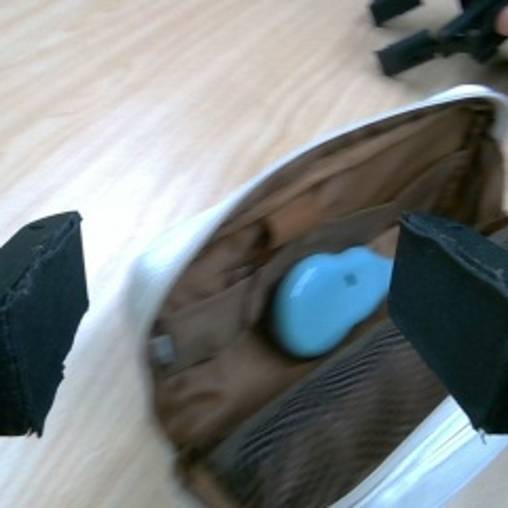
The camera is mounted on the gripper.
The pouch or the teal teardrop-shaped plastic correction tape: which one is nearer the camera?
The pouch, I think.
Grasp planning: width of the teal teardrop-shaped plastic correction tape?
My estimate is 63 mm.
